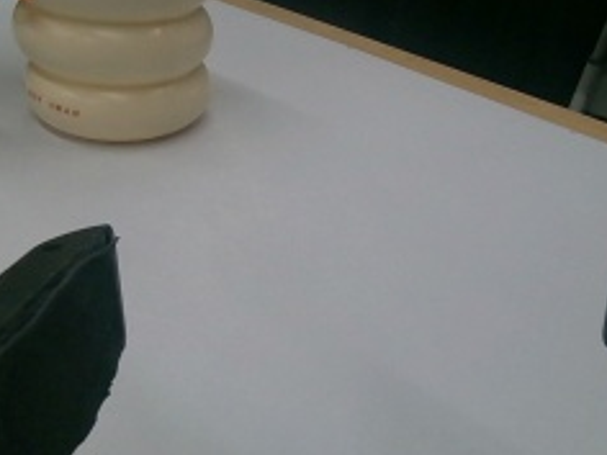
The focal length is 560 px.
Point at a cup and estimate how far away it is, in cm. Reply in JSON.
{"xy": [111, 26], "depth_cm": 26.8}
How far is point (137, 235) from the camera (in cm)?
24.5
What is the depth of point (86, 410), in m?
0.08
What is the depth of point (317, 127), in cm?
35.7
